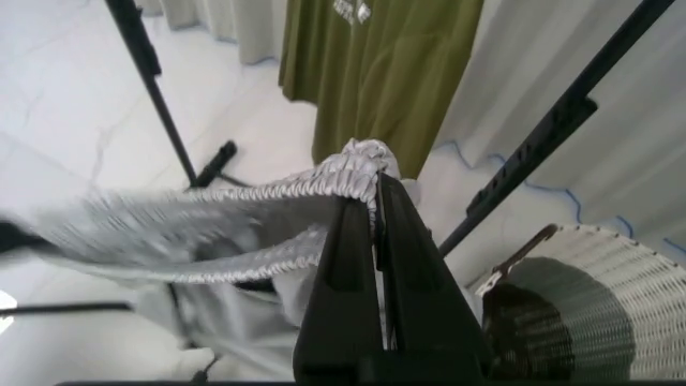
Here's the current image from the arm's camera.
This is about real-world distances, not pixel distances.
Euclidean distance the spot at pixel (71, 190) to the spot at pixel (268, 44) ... 0.882 m
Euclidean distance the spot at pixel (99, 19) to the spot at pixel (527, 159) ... 1.800 m
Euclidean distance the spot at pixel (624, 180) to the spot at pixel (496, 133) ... 0.410 m
